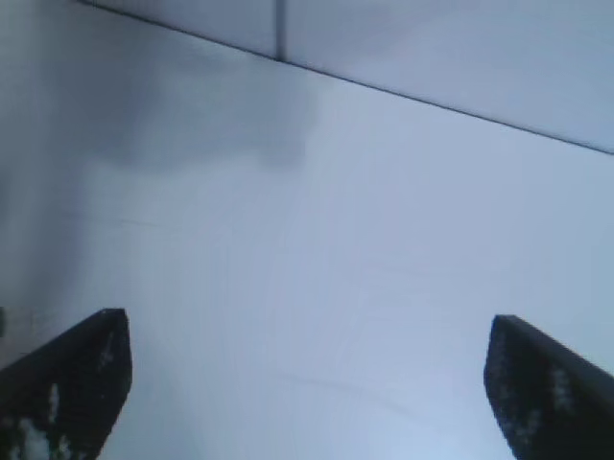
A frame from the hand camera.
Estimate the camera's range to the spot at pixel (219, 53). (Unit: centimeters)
approx. 28.3 cm
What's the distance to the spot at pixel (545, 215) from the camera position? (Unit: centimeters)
approx. 27.9 cm
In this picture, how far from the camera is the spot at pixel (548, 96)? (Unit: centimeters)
approx. 28.8 cm
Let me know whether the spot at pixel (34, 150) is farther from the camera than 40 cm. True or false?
false
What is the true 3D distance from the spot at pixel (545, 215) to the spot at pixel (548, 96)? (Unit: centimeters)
approx. 7.0 cm
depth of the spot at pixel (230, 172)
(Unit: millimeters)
approx. 273 mm
